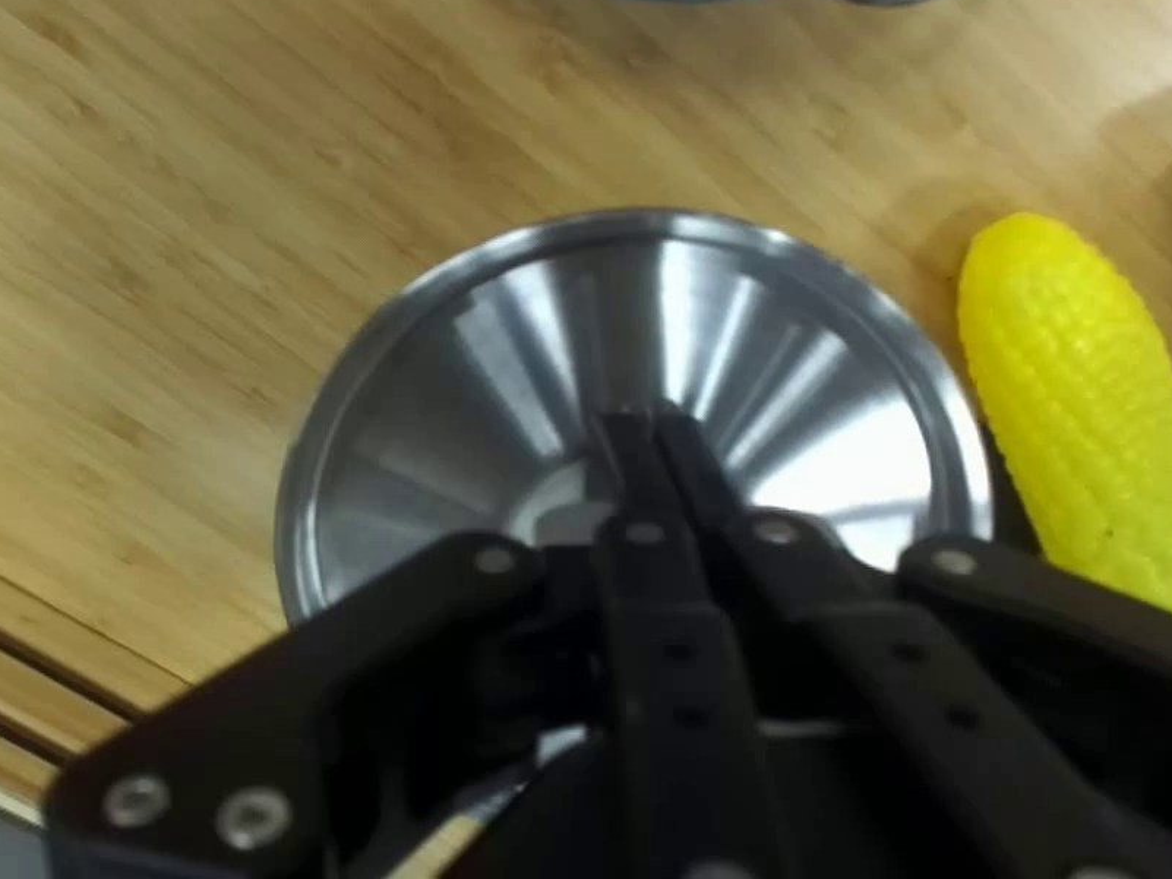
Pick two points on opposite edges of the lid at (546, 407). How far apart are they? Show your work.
True size ≈ 10.6 cm
Edges: (304, 428), (949, 373)
Size in the image = √((949 - 304)² + (428 - 373)²) = 647 px
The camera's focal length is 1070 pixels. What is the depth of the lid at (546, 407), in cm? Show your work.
Depth = focal length × true size / size in the image = 1070 × 10.6 / 647 = 17.5 cm
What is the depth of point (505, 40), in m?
0.246
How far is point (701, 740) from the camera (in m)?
0.085
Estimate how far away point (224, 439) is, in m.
0.305
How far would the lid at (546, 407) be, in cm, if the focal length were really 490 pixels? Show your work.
Depth = focal length × true size / size in the image = 490 × 10.6 / 647 = 8.0 cm
